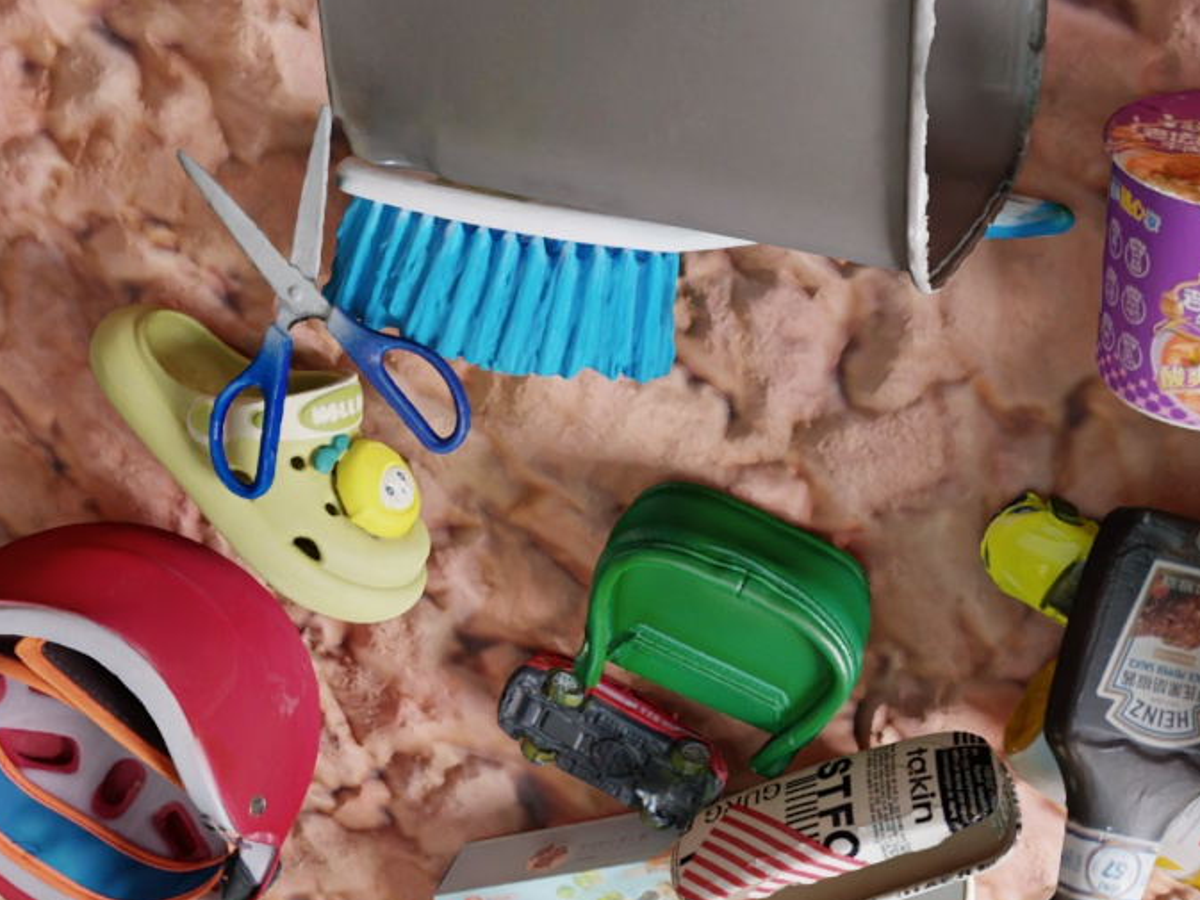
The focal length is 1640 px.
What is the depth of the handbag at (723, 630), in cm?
76.1
